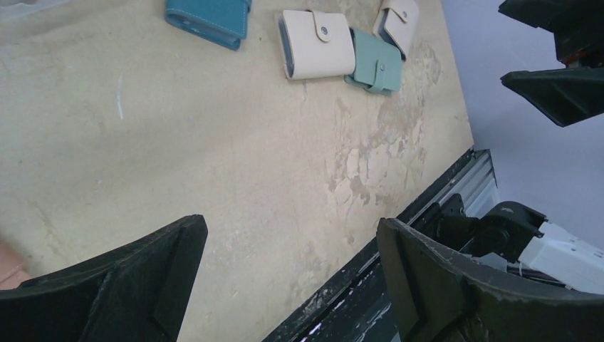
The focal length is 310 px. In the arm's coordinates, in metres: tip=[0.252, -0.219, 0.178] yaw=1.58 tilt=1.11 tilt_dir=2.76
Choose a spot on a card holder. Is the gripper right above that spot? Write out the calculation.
Card holder: at (313, 30)
Going straight down, the gripper lands at: (181, 217)
Gap right in the image ~ 0.124 m
Gap up in the image ~ 0.218 m
Image right, in the arm's axes = (cos(yaw), sin(yaw)) = (cos(1.58), sin(1.58)) = (-0.009, 1.000)
Image up, in the arm's axes = (-sin(yaw), cos(yaw)) = (-1.000, -0.009)
Move = gap right * image right + gap up * image up = 0.124 * (-0.009, 1.000) + 0.218 * (-1.000, -0.009) = (-0.219, 0.122) m
Goal = tip + move = (0.252, -0.219) + (-0.219, 0.122) = (0.033, -0.097) m
Distance to move = sqrt((-0.219)**2 + 0.122**2) = 0.251 m
Lined up (within 0.02 m)? 0.251 >= 0.02, so no
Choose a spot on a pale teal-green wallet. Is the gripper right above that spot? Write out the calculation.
Pale teal-green wallet: at (376, 76)
Going straight down, the gripper lands at: (181, 217)
Gap right in the image ~ 0.247 m
Gap up in the image ~ 0.200 m
Image right, in the arm's axes = (cos(yaw), sin(yaw)) = (cos(1.58), sin(1.58)) = (-0.009, 1.000)
Image up, in the arm's axes = (-sin(yaw), cos(yaw)) = (-1.000, -0.009)
Move = gap right * image right + gap up * image up = 0.247 * (-0.009, 1.000) + 0.200 * (-1.000, -0.009) = (-0.202, 0.245) m
Goal = tip + move = (0.252, -0.219) + (-0.202, 0.245) = (0.050, 0.026) m
Distance to move = sqrt((-0.202)**2 + 0.245**2) = 0.318 m
Lined up (within 0.02 m)? 0.318 >= 0.02, so no
